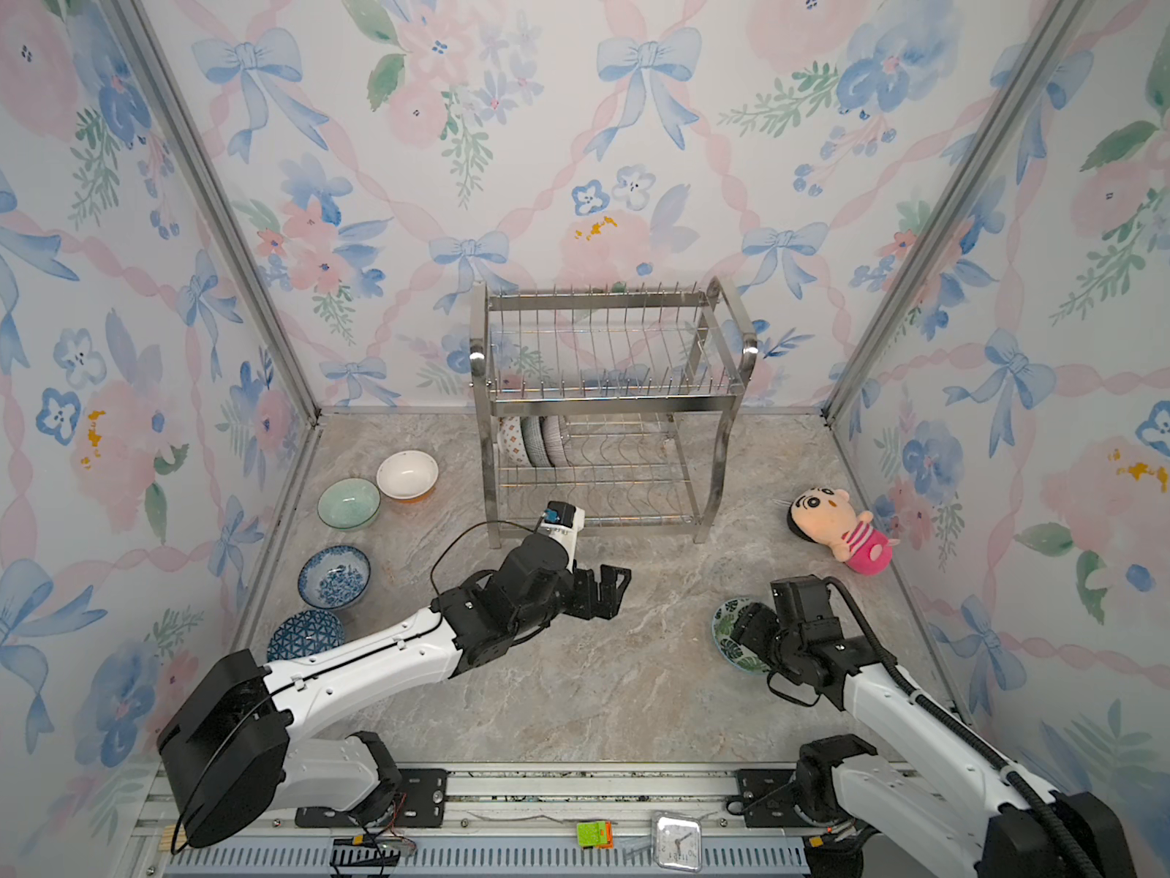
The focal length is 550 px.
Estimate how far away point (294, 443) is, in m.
1.218
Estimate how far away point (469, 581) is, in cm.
63.0
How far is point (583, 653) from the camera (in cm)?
88.8
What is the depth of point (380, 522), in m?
1.044
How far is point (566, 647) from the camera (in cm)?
89.5
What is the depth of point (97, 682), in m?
0.655
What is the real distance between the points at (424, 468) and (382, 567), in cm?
20.7
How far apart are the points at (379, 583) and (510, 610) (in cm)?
45.4
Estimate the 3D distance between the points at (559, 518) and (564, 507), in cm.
1.6
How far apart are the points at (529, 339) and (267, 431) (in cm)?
56.4
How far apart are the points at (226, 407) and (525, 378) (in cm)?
58.0
